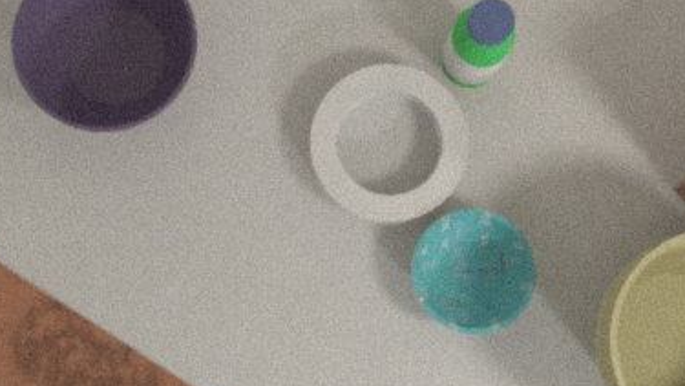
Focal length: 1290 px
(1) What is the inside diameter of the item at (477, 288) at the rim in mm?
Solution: 78
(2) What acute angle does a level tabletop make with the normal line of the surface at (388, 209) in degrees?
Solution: 90
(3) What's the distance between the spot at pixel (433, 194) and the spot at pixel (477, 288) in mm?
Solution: 75
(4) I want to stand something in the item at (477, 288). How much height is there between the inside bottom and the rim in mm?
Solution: 27
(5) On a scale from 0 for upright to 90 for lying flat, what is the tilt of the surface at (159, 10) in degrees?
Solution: 37
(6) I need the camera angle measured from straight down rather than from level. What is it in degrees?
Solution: 7
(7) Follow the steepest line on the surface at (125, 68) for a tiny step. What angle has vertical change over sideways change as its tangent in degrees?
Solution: 0
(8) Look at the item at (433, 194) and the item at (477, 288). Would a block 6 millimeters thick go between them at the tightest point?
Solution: Yes.
